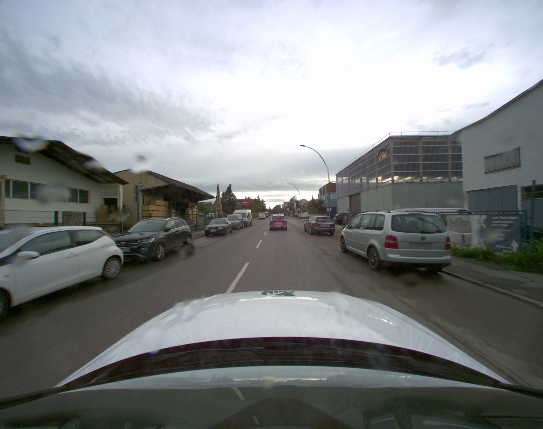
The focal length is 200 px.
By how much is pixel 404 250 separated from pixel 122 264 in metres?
7.50

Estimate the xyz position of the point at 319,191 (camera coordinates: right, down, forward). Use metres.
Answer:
(16.93, -8.24, 78.04)

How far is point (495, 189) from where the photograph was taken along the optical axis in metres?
16.8

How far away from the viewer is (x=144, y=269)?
6340 mm

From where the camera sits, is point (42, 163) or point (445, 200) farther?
point (445, 200)

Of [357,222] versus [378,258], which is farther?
[357,222]

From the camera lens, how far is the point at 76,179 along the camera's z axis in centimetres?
1788

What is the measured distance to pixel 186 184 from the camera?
37378mm

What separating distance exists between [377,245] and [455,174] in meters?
33.4

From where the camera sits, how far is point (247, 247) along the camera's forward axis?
9555 mm

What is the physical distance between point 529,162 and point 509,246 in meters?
15.2

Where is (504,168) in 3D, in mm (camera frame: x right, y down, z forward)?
(18235, -3513, 16162)

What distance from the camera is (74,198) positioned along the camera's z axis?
1780cm

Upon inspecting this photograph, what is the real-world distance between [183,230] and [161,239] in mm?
2002

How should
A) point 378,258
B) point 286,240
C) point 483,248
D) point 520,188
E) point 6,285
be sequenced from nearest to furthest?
point 6,285 < point 378,258 < point 483,248 < point 286,240 < point 520,188

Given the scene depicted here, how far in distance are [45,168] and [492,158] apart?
35.7 metres

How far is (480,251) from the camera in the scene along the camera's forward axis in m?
6.42

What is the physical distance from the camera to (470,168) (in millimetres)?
18869

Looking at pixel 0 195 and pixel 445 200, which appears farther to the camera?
pixel 445 200

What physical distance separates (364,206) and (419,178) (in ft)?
36.6

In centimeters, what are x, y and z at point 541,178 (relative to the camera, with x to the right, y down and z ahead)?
(1828, -235, 1398)

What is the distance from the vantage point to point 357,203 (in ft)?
140

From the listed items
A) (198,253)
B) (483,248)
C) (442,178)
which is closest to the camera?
(483,248)
